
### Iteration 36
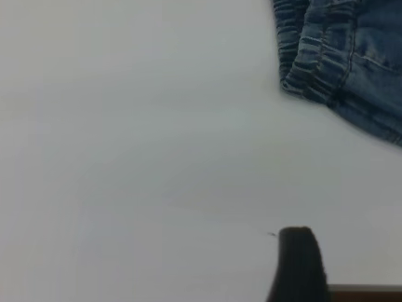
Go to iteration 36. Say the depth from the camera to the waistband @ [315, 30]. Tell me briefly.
The camera is 44.2 cm from the waistband @ [315, 30].


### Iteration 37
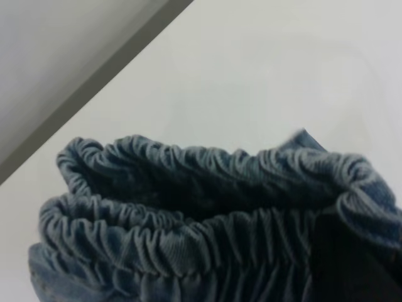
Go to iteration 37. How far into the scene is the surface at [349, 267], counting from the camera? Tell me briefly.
Estimated at 9.4 cm.


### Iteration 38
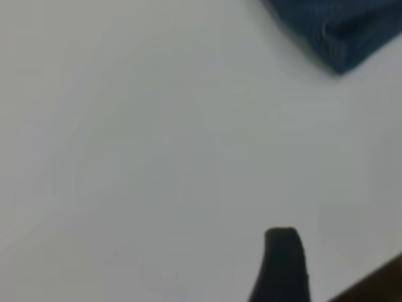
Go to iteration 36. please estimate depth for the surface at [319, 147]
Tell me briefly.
Around 42.7 cm.

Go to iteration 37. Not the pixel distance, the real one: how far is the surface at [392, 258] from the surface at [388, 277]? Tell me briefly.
Best guess: 0.9 cm.

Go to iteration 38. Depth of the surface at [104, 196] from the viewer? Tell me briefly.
About 52.7 cm from the camera.

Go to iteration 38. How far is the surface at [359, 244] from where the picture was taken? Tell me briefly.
Estimated at 48.0 cm.

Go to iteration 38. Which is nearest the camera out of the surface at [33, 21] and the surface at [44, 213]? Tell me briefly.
The surface at [44, 213], by the look of it.

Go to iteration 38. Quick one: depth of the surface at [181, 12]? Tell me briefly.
Approximately 59.9 cm.

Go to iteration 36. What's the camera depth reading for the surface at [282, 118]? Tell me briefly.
It's roughly 44.2 cm from the lens.

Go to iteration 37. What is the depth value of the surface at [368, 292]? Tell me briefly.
Depth: 8.4 cm.

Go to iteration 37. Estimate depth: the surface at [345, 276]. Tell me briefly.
Maybe 9.0 cm.

